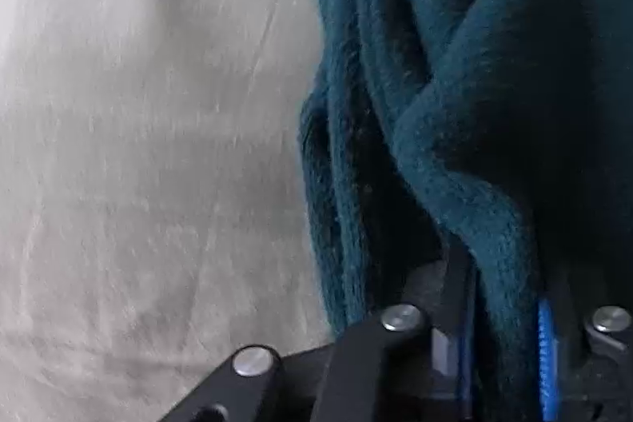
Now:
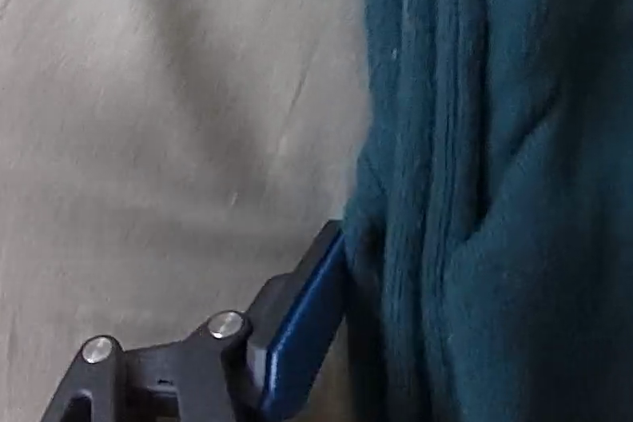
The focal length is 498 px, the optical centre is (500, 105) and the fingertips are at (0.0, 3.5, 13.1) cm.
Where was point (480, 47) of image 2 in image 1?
out of view
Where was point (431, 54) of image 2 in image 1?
out of view
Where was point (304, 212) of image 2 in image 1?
[279, 109]
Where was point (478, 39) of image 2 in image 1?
out of view
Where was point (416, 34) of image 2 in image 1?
out of view
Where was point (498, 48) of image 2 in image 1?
out of view
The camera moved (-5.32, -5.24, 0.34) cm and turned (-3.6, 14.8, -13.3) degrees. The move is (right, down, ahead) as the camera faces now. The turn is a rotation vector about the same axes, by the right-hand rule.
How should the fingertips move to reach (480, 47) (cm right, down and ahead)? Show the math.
Match in image 1: out of view, so can't triangulate
Depth ~ 13.0 cm
Right of the camera = (x - centre x) * depth / focal length = (480 - 500) * 13.0 / 498 = -0.5 cm
Down from the camera = (y - centre y) * depth / focal length = (47 - 105) * 13.0 / 498 = -1.5 cm
Offset = (right, down, depth) - fingertips = (-0.5, -1.5, 13.0) - (0.0, 3.5, 13.1) = (-0.5, -5.0, -0.1) cm
If I closed now, would that point be between the fingertips? no
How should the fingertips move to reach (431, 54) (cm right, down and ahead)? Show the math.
Match in image 1: out of view, so can't triangulate
Depth ~ 12.7 cm
Right of the camera = (x - centre x) * depth / focal length = (431 - 500) * 12.7 / 498 = -1.8 cm
Down from the camera = (y - centre y) * depth / focal length = (54 - 105) * 12.7 / 498 = -1.3 cm
Offset = (right, down, depth) - fingertips = (-1.8, -1.3, 12.7) - (0.0, 3.5, 13.1) = (-1.8, -4.8, -0.4) cm
If I closed now, would that point be between the fingertips? no
